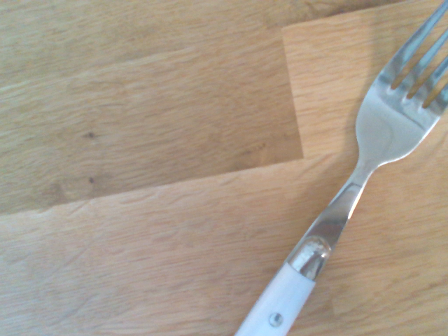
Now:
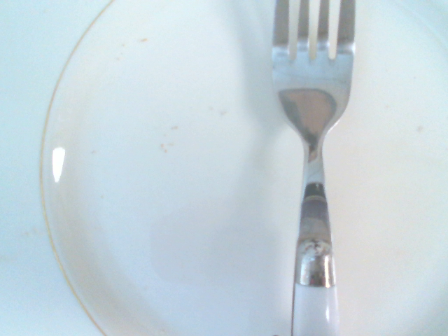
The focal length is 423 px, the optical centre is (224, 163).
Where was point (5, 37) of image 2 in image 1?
out of view
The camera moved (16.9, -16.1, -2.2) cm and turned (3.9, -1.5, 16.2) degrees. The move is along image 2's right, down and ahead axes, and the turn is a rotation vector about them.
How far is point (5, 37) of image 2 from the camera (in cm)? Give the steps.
Same point in image 1: out of view, so can't triangulate
Depth by eye ≈ 17.4 cm
